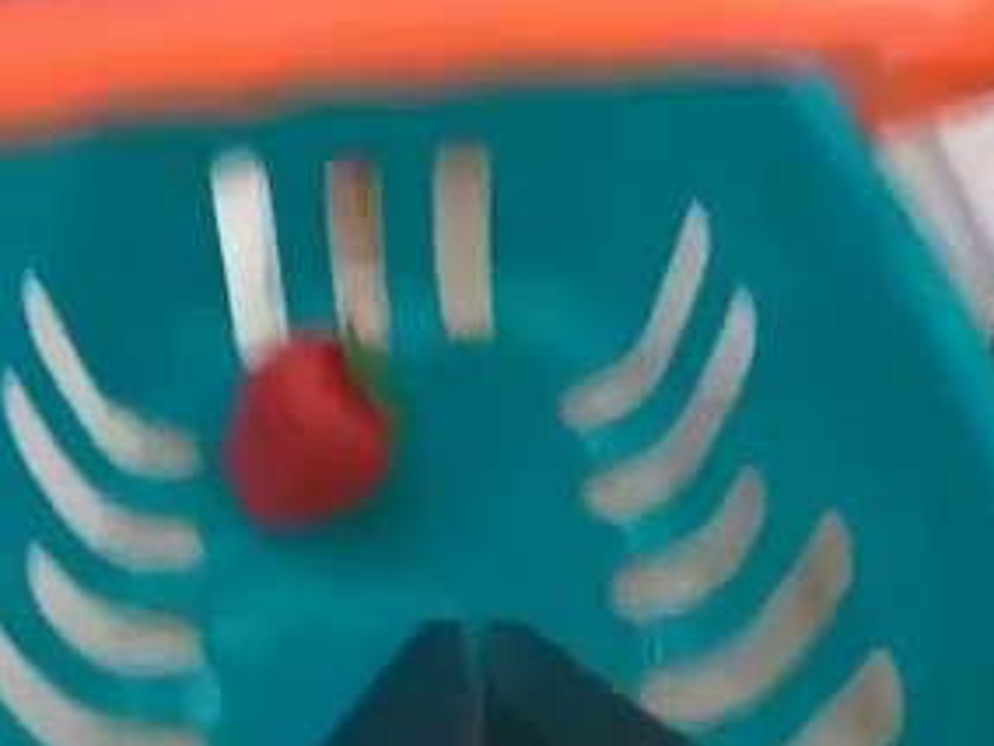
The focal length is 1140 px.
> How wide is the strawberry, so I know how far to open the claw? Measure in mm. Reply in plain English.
It measures about 37 mm.
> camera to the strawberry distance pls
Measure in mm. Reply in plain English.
Looks like 244 mm.
